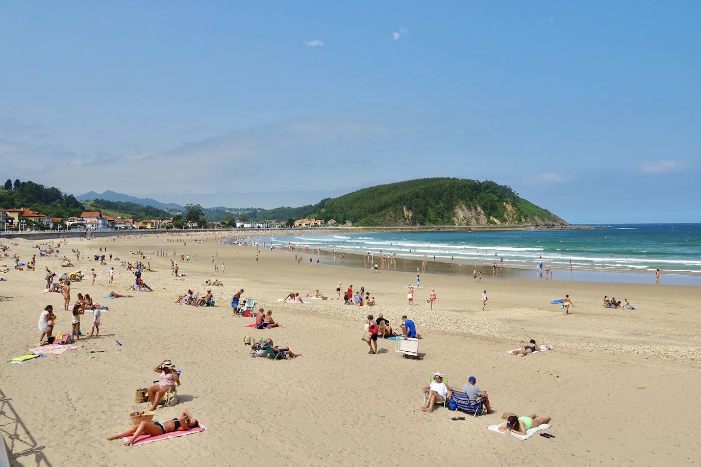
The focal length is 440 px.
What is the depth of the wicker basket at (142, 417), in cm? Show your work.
Edge pixels: (130, 419), (154, 413)
Real span ≈ 35.9 cm
Span in pixels = √((154 − 130)² + (419 − 413)²) = 25 px
Distance = focal length × real span / span in pixels = 440 × 35.9 / 25 = 631.8 cm
